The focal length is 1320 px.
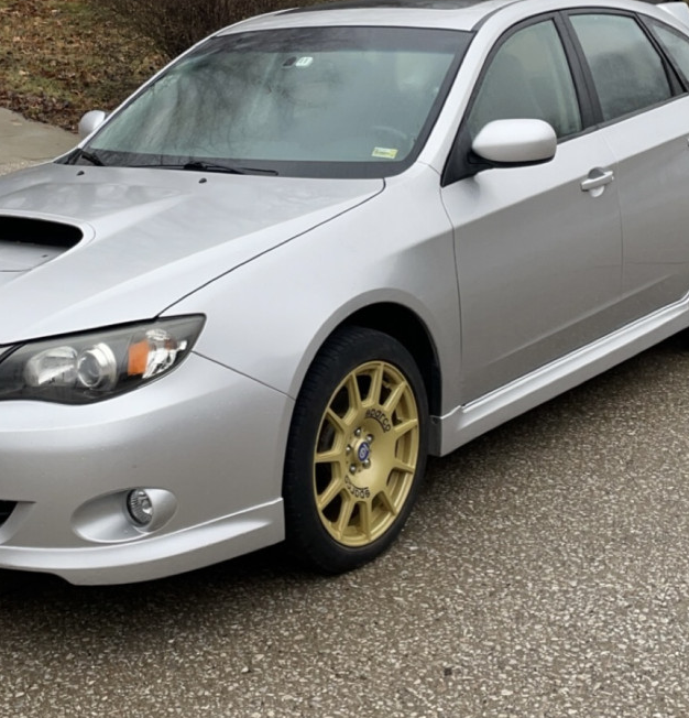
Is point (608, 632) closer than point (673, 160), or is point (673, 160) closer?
point (608, 632)

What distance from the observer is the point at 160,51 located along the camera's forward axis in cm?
1229

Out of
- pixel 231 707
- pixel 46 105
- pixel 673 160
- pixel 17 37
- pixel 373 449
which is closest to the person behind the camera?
pixel 231 707

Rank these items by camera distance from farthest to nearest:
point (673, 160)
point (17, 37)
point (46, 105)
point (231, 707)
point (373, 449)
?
point (17, 37), point (46, 105), point (673, 160), point (373, 449), point (231, 707)

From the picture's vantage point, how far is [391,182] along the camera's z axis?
4.04 metres

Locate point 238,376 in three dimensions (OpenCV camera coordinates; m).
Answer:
(-0.27, 0.04, 3.34)

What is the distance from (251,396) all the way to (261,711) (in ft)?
2.51

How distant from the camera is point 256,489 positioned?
342cm

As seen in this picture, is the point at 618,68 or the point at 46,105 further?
the point at 46,105

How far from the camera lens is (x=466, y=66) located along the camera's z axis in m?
4.43

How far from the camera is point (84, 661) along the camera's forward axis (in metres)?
3.40

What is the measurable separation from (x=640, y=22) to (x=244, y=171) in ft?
7.16

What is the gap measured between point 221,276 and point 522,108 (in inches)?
65.0

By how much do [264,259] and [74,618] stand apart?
1.12 meters

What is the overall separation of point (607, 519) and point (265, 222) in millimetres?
1466

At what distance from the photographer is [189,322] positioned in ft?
10.9

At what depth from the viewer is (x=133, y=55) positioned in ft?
47.5

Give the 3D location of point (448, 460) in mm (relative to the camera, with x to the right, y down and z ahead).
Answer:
(372, 364, 4776)

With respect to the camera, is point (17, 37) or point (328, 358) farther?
point (17, 37)

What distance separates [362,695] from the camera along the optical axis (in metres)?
3.23

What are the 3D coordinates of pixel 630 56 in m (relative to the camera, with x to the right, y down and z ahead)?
(1.16, -1.22, 5.36)

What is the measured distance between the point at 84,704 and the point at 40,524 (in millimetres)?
444

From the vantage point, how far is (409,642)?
3.48m
